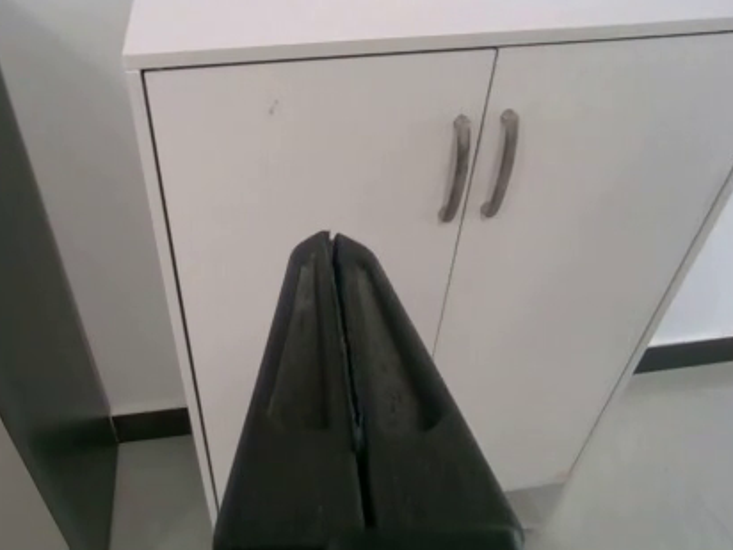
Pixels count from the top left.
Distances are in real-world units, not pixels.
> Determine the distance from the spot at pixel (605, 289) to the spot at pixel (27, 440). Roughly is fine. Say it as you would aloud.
Five hundred eighty-five millimetres
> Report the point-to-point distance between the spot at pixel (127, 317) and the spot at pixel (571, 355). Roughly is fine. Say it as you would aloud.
Five hundred seventy-five millimetres
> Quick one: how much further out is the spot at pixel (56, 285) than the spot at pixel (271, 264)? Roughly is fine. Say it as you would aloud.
Two hundred sixteen millimetres
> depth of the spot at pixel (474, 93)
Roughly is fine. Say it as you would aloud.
Four hundred twenty-four millimetres
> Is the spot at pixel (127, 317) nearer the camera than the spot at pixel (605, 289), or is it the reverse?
The spot at pixel (605, 289)
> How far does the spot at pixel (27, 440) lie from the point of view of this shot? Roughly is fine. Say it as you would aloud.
Five hundred forty-eight millimetres
